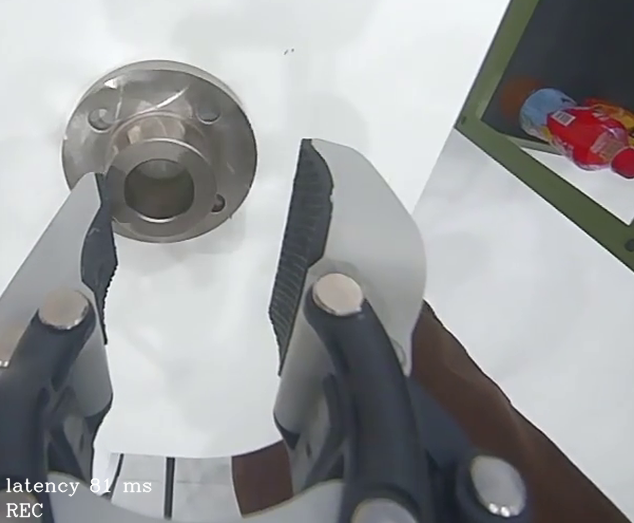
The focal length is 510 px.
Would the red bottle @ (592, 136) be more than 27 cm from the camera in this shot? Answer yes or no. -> Yes.
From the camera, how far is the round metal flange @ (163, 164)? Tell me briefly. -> Roughly 13.0 cm.
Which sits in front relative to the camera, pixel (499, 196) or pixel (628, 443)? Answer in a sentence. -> It looks like pixel (499, 196) is nearer.
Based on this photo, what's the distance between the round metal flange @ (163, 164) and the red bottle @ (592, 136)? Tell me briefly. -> Roughly 60.2 cm in a straight line.
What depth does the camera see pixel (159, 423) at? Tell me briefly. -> Somewhere near 22.0 cm.
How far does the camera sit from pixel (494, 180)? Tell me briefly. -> Maybe 98.0 cm.
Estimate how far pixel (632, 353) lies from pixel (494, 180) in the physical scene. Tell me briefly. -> Estimated: 71.9 cm.
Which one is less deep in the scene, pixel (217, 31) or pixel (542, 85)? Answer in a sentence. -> That's pixel (217, 31).
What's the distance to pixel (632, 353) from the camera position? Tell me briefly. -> Looks like 141.0 cm.
